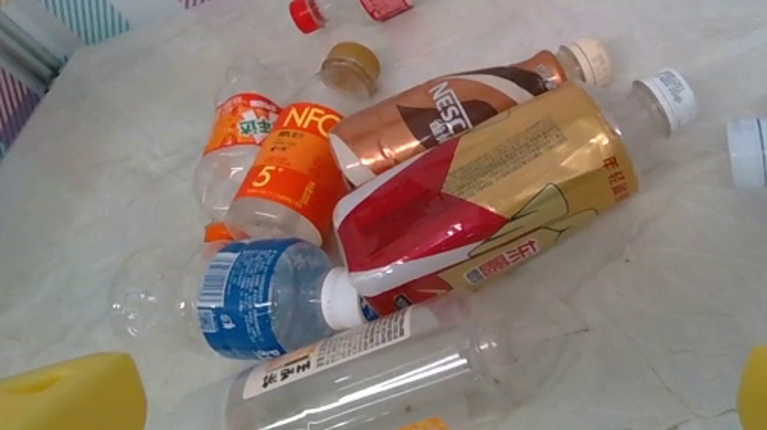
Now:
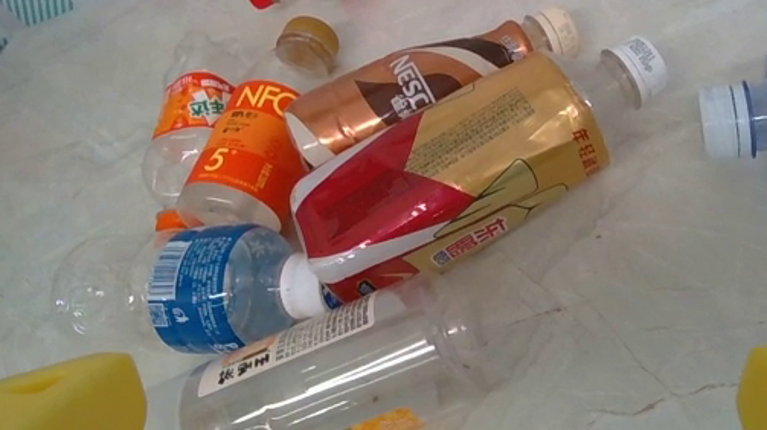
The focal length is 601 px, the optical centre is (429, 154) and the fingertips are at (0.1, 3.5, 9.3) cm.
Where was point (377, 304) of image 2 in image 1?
[413, 317]
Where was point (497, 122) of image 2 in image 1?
[531, 148]
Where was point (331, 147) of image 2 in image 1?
[372, 167]
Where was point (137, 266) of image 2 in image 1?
[188, 274]
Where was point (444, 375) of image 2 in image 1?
[475, 388]
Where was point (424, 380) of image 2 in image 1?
[456, 392]
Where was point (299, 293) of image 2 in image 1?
[339, 305]
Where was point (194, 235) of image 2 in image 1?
[242, 247]
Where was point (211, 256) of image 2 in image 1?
[257, 267]
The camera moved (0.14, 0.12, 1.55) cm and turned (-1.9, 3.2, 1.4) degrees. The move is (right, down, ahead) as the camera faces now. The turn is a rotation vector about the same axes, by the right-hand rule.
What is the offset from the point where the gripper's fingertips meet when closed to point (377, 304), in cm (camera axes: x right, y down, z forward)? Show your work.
Same point in image 1: (413, 317)
Lens distortion: small
Without the rotation = (413, 317) rotated by (1.9, -3.2, -1.4) degrees = (383, 297)
Shift in y = 297 - 304 = -7 px, too small to triangulate
Depth by eye ≈ 24.4 cm
Right of the camera = (x - centre x) · depth / focal length = (377 - 429) · 24.4 / 601 = -2.1 cm
Down from the camera = (y - centre y) · depth / focal length = (304 - 154) · 24.4 / 601 = 6.1 cm
From the fingertips = (right, down, depth) - fingertips = (-2.1, 6.1, 24.4) - (0.1, 3.5, 9.3) = (-2.2, 2.6, 15.1) cm
Between the fingers? no
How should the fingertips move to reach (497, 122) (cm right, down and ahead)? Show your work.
Same point in image 1: (531, 148)
Lens distortion: small
Without the rotation = (531, 148) rotated by (1.9, -3.2, -1.4) degrees = (496, 126)
Shift in y = 126 - 122 = 4 px, too small to triangulate
Depth by eye ≈ 25.8 cm
Right of the camera = (x - centre x) · depth / focal length = (497 - 429) · 25.8 / 601 = 2.9 cm
Down from the camera = (y - centre y) · depth / focal length = (122 - 154) · 25.8 / 601 = -1.4 cm
From the fingertips = (right, down, depth) - fingertips = (2.9, -1.4, 25.8) - (0.1, 3.5, 9.3) = (2.8, -4.9, 16.5) cm
Between the fingers? no
